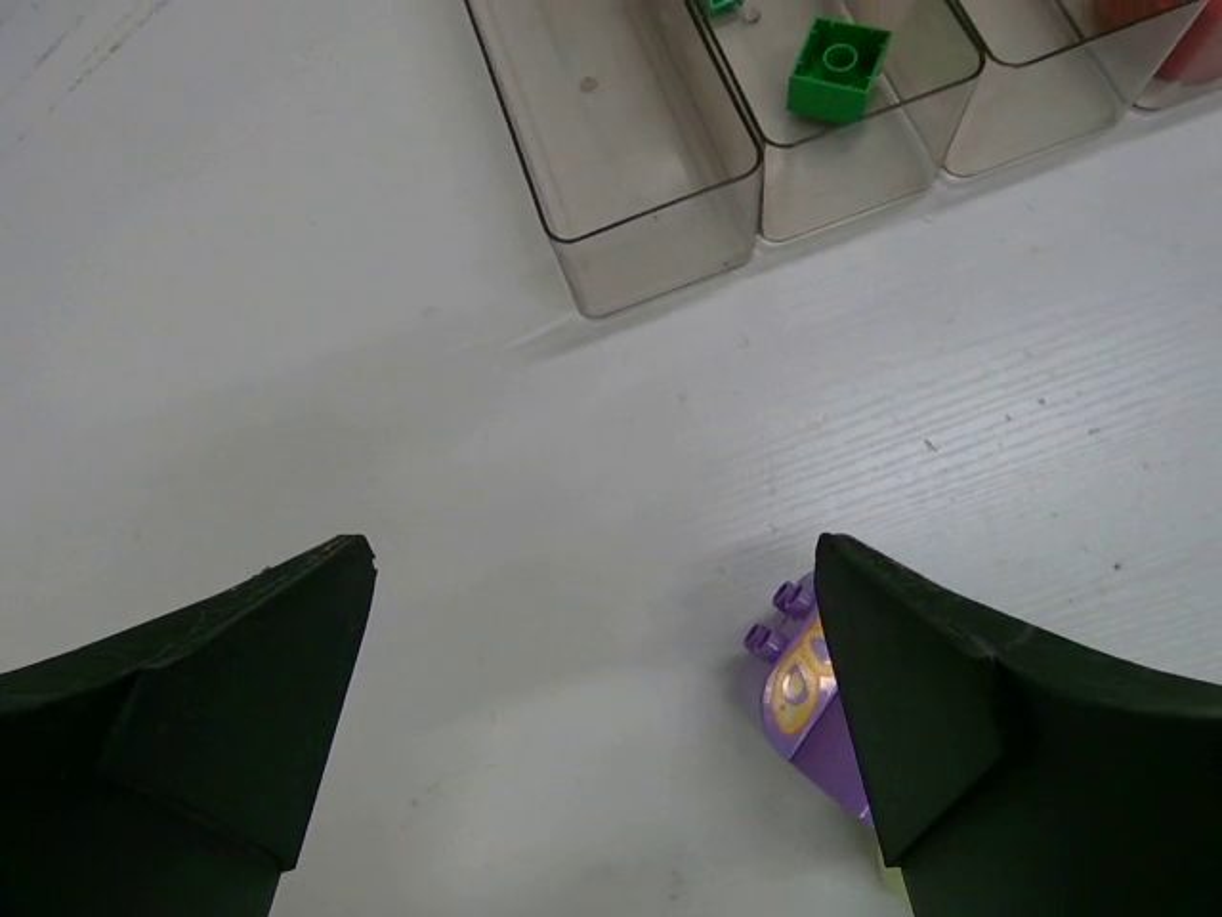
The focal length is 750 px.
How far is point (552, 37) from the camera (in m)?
0.34
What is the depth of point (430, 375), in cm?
30.8
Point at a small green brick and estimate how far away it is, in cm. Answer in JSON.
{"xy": [837, 67], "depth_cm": 30.0}
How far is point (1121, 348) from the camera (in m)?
0.27
